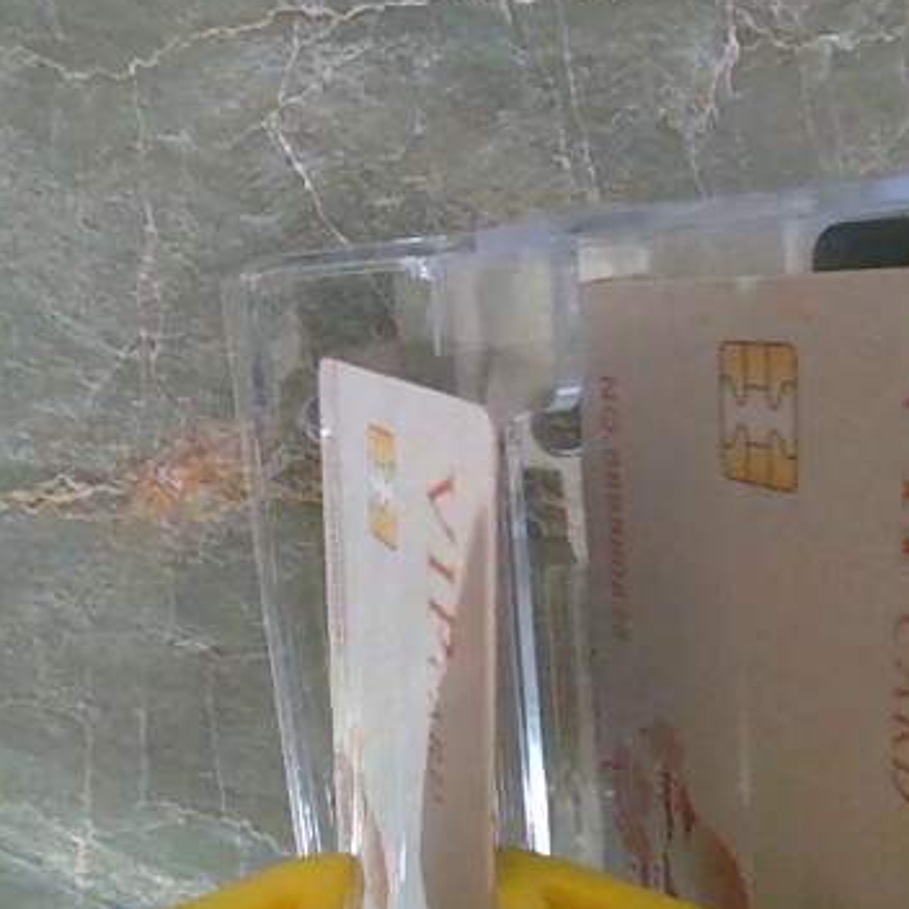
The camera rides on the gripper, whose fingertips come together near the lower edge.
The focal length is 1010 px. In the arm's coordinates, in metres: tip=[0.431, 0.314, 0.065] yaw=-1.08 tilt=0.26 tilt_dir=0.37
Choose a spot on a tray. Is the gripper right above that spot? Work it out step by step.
Tray: pixel (269, 548)
Going straight down, the gripper lands at: (419, 892)
Offset right in the picture ≈ -0.018 m
Offset up in the picture ≈ 0.023 m
Picture right, in the arm's axes = (cos(yaw), sin(yaw)) = (cos(-1.08), sin(-1.08)) = (0.471, -0.882)
Picture up, in the arm's axes = (-sin(yaw), cos(yaw)) = (0.882, 0.471)
Move = offset right × picture right + offset up × picture up = -0.018 × (0.471, -0.882) + 0.023 × (0.882, 0.471) = (0.012, 0.027) m
Target = tip + move = (0.431, 0.314) + (0.012, 0.027) = (0.443, 0.341) m
Distance to move = √(0.012² + 0.027²) = 0.030 m
Lined up (within 0.02 m)? 0.030 ≥ 0.02, so no
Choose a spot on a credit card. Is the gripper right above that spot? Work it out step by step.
Credit card: pixel (411, 626)
Going straight down, the gripper lands at: (419, 892)
Offset right in the picture ≈ -0.001 m
Offset up in the picture ≈ 0.026 m
Picture right, in the arm's axes = (cos(yaw), sin(yaw)) = (cos(-1.08), sin(-1.08)) = (0.471, -0.882)
Picture up, in the arm's axes = (-sin(yaw), cos(yaw)) = (0.882, 0.471)
Move = offset right × picture right + offset up × picture up = -0.001 × (0.471, -0.882) + 0.026 × (0.882, 0.471) = (0.022, 0.013) m
Target = tip + move = (0.431, 0.314) + (0.022, 0.013) = (0.453, 0.327) m
Distance to move = √(0.022² + 0.013²) = 0.026 m
Lined up (within 0.02 m)? 0.026 ≥ 0.02, so no
